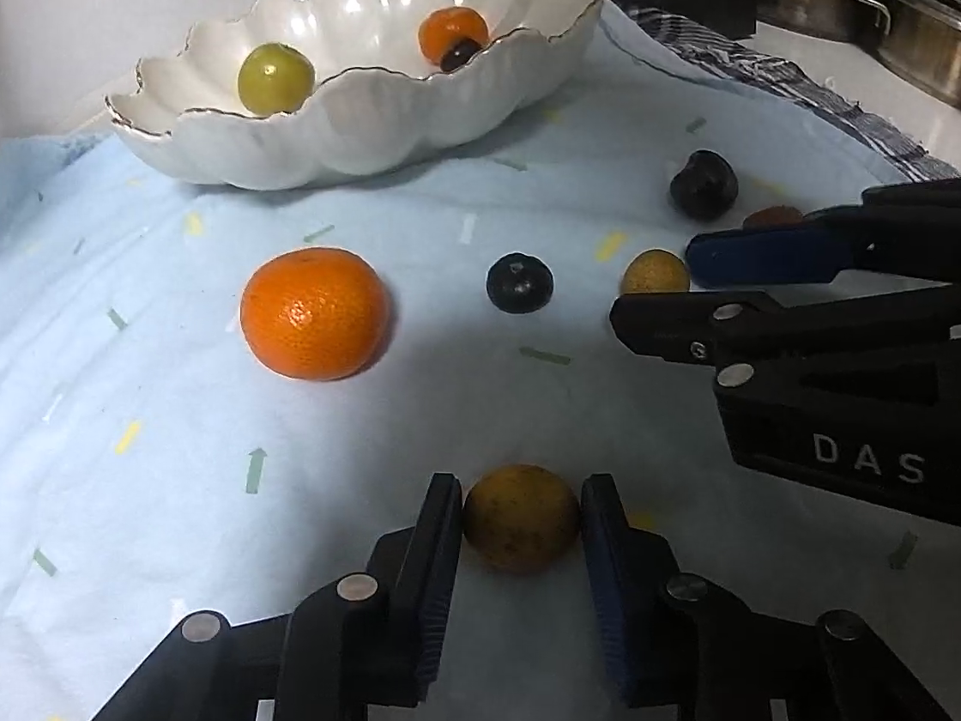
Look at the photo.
Question: Which one is closer up, the white scalloped bowl at (381, 110) or the brown-green round fruit at (519, 509)?
Answer: brown-green round fruit

Question: Let me know the depth of the dark cherry-like fruit at (519, 285). I need it in cm. Digits only.
Answer: 17.0

Question: Any idea how wide the dark cherry-like fruit at (519, 285) is in cm? Digits only.
Answer: 2.2

